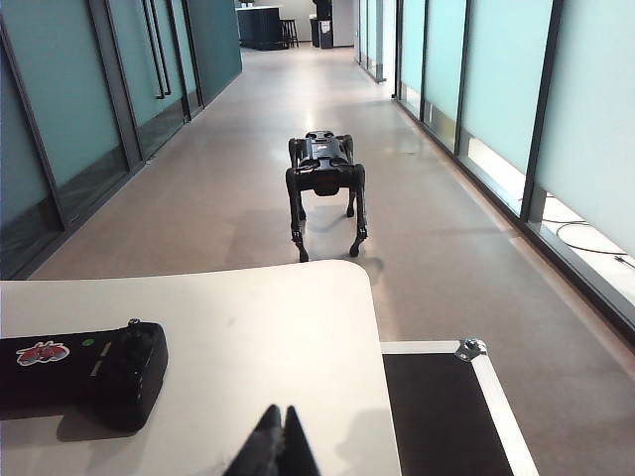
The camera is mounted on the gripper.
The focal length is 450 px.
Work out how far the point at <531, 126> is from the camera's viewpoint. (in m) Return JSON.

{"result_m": 2.03}

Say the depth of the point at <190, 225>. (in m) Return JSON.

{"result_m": 2.37}

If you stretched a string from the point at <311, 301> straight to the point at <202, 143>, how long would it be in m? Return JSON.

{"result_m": 3.55}

